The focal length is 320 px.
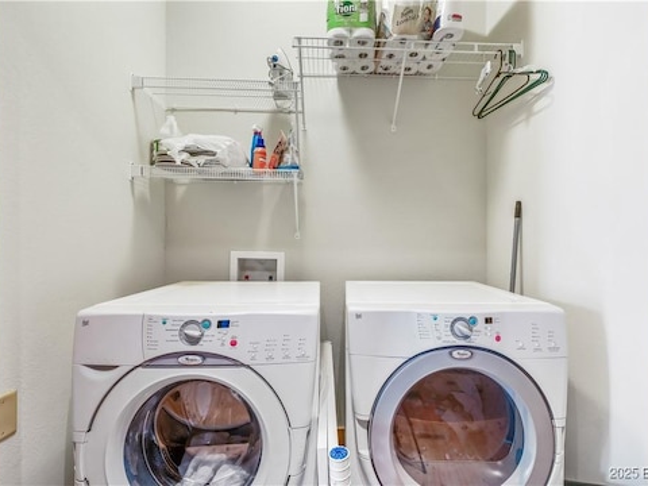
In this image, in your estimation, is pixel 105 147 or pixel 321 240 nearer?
pixel 105 147

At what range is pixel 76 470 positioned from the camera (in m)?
0.90

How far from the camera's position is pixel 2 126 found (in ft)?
2.87

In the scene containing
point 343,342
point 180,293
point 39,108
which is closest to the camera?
point 39,108

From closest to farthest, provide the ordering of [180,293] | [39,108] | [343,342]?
[39,108] → [180,293] → [343,342]

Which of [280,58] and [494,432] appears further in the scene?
[280,58]

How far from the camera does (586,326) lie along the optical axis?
103 centimetres

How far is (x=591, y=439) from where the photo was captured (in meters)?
1.00

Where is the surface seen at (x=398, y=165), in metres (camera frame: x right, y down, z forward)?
(0.42, -0.42, 1.74)

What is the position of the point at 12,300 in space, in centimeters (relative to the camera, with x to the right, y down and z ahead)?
(-82, 15, 90)

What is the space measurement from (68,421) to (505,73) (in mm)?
2089

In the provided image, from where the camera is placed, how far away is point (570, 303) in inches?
43.4

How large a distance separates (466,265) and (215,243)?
1.36 m

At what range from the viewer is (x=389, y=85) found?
5.66 feet

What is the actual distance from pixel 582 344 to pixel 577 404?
20 centimetres

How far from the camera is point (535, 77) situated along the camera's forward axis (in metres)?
1.26

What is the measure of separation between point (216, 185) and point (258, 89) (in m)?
0.53

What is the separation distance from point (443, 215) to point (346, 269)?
24.0 inches

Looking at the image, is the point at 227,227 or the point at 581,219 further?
the point at 227,227

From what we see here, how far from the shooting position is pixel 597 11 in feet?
3.22

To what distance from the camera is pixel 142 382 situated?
0.90m

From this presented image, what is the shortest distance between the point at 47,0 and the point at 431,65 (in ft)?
4.80

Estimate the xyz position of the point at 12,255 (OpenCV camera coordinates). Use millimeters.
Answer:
(-822, 34, 901)
